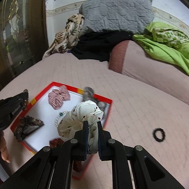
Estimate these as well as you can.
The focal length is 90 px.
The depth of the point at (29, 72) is 491 millimetres.
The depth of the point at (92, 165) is 171 millimetres.
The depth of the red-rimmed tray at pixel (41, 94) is 306 millimetres.
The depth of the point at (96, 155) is 192 millimetres.
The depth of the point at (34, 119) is 202 millimetres.
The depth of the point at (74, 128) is 120 millimetres.
